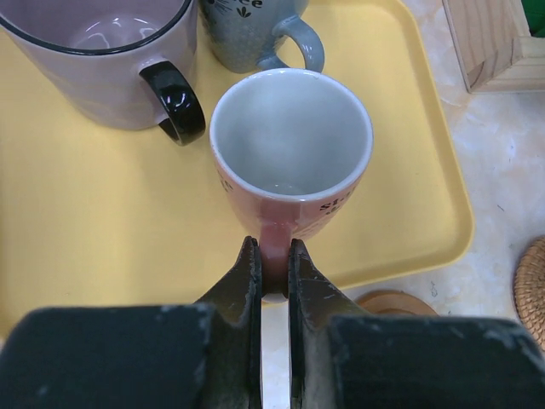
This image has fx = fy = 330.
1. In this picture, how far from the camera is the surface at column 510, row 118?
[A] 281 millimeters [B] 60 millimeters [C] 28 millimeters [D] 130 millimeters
[A] 281 millimeters
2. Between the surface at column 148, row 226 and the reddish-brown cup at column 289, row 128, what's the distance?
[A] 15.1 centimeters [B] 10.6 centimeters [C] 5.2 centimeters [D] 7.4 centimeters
[B] 10.6 centimeters
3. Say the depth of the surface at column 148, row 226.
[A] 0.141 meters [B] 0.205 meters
[B] 0.205 meters
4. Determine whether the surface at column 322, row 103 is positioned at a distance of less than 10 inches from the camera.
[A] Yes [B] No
[A] Yes
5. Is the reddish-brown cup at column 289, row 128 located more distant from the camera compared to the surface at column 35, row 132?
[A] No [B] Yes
[A] No
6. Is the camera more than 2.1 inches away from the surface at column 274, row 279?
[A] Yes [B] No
[A] Yes
